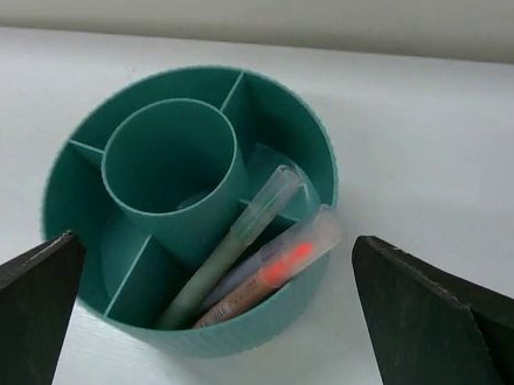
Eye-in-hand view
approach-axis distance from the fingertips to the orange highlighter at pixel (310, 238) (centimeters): 2.6
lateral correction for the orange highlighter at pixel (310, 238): right
